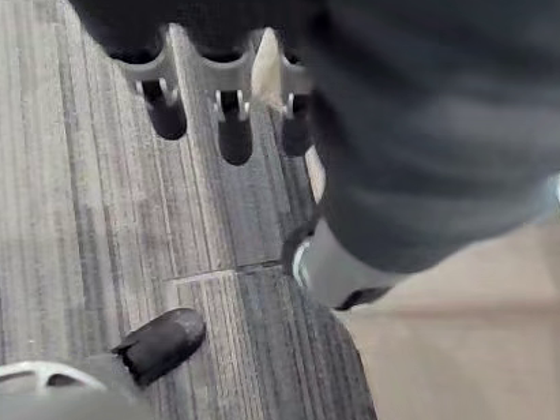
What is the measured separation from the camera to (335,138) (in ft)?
0.20

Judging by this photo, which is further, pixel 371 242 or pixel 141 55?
pixel 141 55

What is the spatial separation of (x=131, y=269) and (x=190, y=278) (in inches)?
3.18

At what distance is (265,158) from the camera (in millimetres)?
649

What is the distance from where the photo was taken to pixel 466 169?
54 mm

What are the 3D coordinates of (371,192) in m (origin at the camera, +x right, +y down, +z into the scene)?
(0.014, -0.003, 0.063)

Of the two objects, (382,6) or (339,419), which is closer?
(382,6)

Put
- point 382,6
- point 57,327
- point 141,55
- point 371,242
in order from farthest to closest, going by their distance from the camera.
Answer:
1. point 57,327
2. point 141,55
3. point 371,242
4. point 382,6

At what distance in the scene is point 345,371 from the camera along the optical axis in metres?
0.59

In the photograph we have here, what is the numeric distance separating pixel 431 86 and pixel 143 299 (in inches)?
22.34

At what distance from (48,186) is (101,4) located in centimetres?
58.3

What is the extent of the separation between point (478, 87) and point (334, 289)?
5.9 centimetres

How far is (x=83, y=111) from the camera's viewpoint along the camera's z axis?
1.995 feet

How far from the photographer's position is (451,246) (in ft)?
0.22

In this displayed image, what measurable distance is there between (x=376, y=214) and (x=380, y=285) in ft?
0.09

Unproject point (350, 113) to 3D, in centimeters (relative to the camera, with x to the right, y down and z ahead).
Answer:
(0.9, -1.3, 5.5)

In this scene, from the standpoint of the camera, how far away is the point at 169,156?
0.62m

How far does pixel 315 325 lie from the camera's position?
59.9 cm

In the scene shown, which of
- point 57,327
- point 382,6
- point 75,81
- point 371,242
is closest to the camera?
point 382,6

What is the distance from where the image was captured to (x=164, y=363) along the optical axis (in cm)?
52.5

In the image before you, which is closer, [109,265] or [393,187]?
[393,187]

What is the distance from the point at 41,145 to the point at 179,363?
0.36 metres

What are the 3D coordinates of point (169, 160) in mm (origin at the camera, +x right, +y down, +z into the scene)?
(-166, -75, 616)
